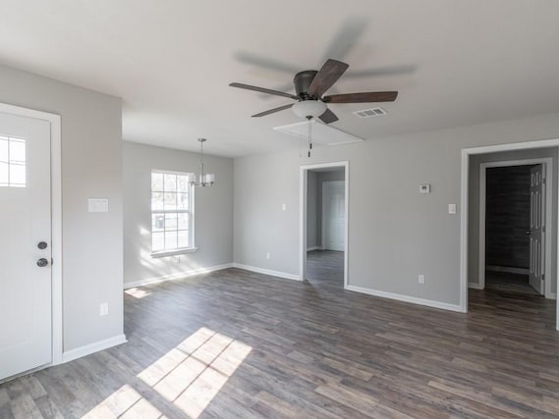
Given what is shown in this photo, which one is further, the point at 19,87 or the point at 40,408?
the point at 19,87

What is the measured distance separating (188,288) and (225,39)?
4014mm

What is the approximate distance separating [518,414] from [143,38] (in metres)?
3.52

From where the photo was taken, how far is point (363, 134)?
4592mm

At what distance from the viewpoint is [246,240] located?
21.7ft

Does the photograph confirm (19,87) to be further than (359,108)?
No

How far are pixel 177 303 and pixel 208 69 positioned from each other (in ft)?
10.4

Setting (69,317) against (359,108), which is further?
(359,108)

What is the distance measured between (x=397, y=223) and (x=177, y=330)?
11.2 ft

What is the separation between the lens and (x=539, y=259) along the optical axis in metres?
5.14

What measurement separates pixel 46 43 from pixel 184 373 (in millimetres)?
2660

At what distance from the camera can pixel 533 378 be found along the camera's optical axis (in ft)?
8.37

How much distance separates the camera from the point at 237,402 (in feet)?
7.05

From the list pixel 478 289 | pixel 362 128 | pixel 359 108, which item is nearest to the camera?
pixel 359 108

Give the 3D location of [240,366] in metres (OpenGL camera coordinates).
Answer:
(-0.34, -1.36, -2.63)

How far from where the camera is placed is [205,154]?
617cm

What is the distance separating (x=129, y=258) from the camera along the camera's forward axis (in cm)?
502

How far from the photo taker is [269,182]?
6145mm

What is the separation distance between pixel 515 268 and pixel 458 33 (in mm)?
6530

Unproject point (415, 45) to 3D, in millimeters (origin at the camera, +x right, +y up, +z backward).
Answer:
(906, 1101, -2089)

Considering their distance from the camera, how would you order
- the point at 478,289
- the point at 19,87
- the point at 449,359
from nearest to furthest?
the point at 19,87 → the point at 449,359 → the point at 478,289

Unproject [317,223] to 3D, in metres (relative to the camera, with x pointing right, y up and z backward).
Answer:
(1.20, -0.44, -9.71)

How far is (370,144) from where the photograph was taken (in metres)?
4.89
